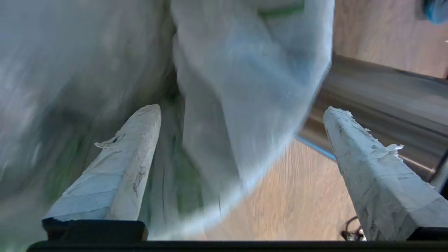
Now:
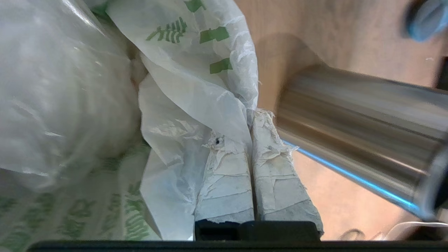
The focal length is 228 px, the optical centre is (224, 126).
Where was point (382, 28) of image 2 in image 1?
[396, 10]
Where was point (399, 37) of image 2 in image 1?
[415, 19]
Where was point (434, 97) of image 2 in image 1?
[444, 89]
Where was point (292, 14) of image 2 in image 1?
out of view
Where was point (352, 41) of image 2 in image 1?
[362, 25]
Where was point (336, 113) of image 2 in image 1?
[341, 105]
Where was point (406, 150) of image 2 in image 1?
[411, 145]
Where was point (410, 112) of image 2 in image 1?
[418, 106]
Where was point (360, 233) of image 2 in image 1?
hidden
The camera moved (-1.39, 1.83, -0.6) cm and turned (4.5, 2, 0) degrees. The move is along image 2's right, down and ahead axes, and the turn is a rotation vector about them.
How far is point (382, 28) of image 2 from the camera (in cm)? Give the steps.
In image 1: (396, 10)
Lens distortion: small
With the camera's turn undone = (396, 10) rotated by (-4.5, -2, 0) degrees = (378, 34)
Parallax in y = 34 − 28 = 6 px, too small to triangulate
Depth ≈ 61.0 cm
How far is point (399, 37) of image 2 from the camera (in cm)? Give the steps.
In image 1: (415, 19)
Lens distortion: small
With the camera's turn undone = (415, 19) rotated by (-4.5, -2, 0) degrees = (396, 43)
Parallax in y = 43 − 37 = 6 px, too small to triangulate
Depth ≈ 66.3 cm
